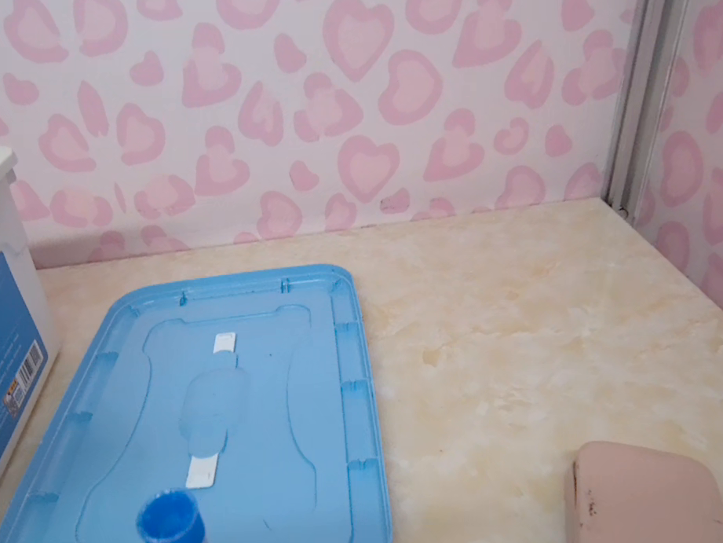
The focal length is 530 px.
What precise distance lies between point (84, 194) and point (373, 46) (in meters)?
0.376

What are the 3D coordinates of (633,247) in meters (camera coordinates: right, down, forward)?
(0.264, -0.018, 0.557)

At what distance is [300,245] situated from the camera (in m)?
0.618

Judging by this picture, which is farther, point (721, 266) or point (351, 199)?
point (351, 199)

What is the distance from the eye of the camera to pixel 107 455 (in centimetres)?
35.4

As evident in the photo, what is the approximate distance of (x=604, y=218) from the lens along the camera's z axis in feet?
2.013

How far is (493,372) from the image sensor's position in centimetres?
41.5

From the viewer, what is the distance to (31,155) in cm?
60.9

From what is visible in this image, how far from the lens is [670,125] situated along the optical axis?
617mm

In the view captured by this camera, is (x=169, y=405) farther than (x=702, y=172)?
No

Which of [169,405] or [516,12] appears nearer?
[169,405]

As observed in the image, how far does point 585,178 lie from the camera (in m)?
0.690

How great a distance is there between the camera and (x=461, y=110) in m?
0.639

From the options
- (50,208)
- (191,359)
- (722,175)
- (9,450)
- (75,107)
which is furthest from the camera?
(50,208)

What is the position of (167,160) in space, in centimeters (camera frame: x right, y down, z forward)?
(-23.3, -12.1, 62.7)

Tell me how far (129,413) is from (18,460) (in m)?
0.086

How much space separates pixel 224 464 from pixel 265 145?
0.389m

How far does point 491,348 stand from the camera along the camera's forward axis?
1.443 ft

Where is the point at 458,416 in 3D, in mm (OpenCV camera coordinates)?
(67, 98, 376)

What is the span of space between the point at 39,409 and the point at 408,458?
1.016 feet

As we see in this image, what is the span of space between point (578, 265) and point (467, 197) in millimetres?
187

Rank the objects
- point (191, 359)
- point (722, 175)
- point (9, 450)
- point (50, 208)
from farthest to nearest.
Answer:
point (50, 208) → point (722, 175) → point (191, 359) → point (9, 450)

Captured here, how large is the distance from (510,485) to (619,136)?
0.462 m
